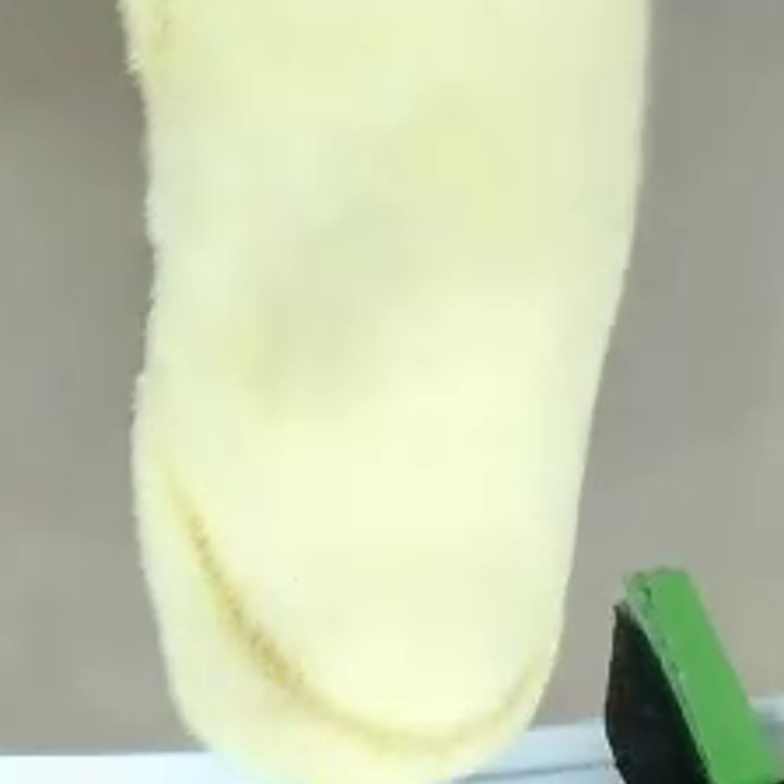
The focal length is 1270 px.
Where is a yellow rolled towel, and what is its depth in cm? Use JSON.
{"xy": [376, 71], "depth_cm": 16.2}
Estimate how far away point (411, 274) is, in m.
0.17
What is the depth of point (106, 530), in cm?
26.8
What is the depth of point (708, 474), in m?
0.28
